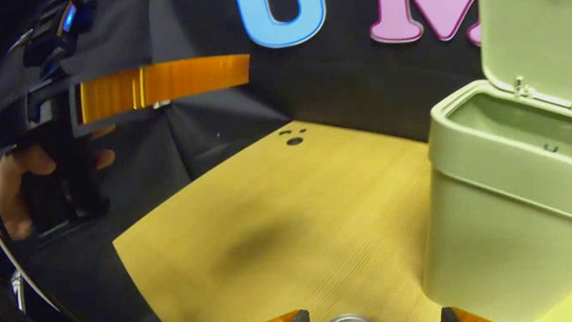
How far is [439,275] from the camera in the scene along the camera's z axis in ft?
0.785

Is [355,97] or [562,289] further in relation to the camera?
[355,97]

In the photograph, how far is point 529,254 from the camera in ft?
0.459

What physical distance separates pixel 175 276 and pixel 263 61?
0.727 metres

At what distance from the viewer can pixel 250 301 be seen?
0.361m

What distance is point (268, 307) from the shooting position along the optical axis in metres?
0.343

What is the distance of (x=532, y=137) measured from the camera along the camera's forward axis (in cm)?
26.1

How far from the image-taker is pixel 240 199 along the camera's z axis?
2.076ft

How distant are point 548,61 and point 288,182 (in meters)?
0.575

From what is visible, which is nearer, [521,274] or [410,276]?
[521,274]

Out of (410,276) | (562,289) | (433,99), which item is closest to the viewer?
(562,289)

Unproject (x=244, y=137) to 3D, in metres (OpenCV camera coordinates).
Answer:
(-0.179, -0.111, 1.162)

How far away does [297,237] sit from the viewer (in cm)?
46.7

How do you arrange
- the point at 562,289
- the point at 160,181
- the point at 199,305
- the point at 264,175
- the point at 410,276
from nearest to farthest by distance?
the point at 562,289, the point at 410,276, the point at 199,305, the point at 264,175, the point at 160,181

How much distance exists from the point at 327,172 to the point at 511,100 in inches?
17.94

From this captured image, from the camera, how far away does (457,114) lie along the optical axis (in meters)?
0.238

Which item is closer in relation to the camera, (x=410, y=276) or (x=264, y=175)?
(x=410, y=276)

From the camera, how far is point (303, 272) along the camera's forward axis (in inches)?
15.28

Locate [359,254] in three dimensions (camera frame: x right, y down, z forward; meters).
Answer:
(0.109, 0.163, 0.392)

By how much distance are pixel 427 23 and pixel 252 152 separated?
0.639 metres

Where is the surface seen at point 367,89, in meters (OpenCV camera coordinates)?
(0.202, -0.218, 0.686)

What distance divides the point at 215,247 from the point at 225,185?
24.5cm

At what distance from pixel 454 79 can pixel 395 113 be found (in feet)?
0.692
